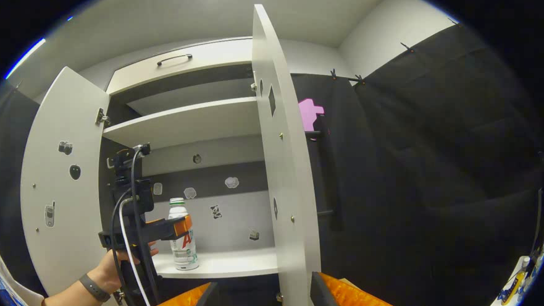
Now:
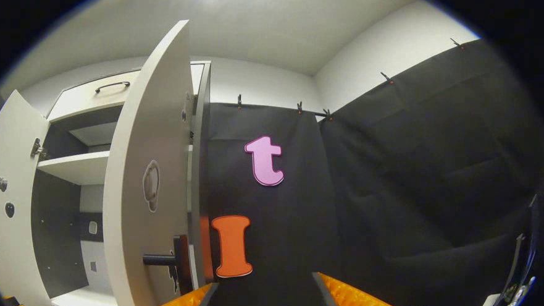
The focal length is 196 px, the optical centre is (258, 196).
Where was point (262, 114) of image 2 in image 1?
[301, 80]
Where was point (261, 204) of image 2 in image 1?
[314, 157]
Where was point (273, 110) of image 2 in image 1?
[310, 77]
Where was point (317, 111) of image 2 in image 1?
[350, 77]
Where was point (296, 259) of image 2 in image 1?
[347, 209]
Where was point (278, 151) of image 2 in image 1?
[322, 110]
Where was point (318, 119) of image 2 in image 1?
[352, 83]
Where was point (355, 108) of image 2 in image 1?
[383, 73]
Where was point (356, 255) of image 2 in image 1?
[400, 204]
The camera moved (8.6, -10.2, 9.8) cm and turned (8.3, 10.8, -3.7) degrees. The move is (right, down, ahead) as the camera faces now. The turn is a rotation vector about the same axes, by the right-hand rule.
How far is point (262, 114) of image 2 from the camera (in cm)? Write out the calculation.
Same point in image 1: (301, 80)
Lens distortion: too large to triangulate
Depth ≈ 99.6 cm
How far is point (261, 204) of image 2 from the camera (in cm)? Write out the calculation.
Same point in image 1: (314, 157)
Lens distortion: too large to triangulate
Depth ≈ 88.2 cm
